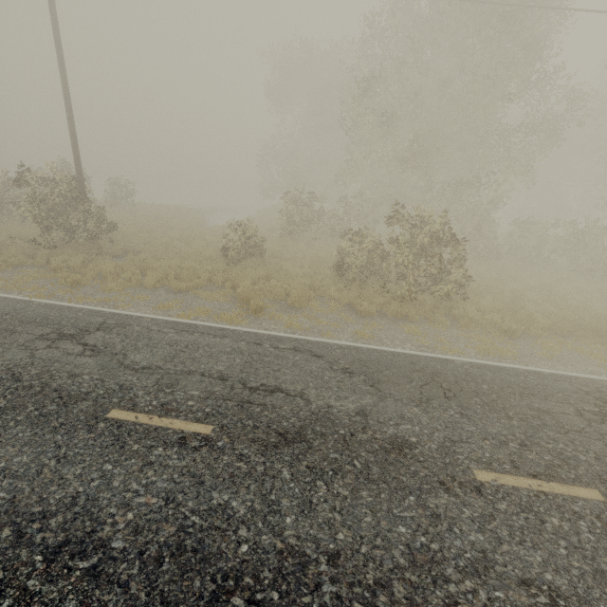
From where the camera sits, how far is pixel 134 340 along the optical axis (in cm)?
716

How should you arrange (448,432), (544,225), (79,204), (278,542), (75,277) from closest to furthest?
(278,542), (448,432), (75,277), (79,204), (544,225)

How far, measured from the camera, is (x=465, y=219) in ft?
61.6

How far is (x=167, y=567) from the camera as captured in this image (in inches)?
126

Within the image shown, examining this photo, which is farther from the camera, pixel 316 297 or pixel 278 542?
pixel 316 297

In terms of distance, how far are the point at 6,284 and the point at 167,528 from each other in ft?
35.3

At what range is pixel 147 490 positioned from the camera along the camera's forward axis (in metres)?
3.91

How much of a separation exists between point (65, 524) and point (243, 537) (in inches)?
80.3

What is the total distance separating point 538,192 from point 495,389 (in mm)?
32979

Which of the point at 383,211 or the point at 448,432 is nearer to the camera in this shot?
the point at 448,432

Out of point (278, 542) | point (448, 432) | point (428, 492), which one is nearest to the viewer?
point (278, 542)

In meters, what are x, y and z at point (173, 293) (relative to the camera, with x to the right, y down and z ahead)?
(-4.53, -0.35, 10.54)

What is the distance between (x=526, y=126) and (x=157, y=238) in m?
20.2

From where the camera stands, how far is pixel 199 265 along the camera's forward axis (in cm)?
1344

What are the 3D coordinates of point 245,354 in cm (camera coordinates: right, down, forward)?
(-136, 118, 705)

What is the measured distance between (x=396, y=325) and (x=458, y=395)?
361cm

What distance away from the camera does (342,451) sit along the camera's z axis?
4699 millimetres

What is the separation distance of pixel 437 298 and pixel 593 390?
4650 millimetres

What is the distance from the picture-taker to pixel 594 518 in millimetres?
4066

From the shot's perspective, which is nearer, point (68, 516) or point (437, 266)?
point (68, 516)

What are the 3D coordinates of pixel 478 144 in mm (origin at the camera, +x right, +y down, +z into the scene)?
(9612, -8727, 16672)

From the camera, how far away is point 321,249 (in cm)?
1798
